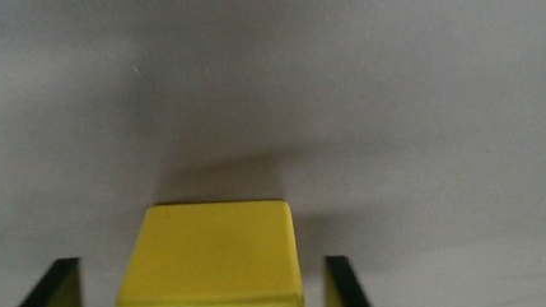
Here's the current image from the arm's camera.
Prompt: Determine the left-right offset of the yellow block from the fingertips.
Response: 0.004 m right

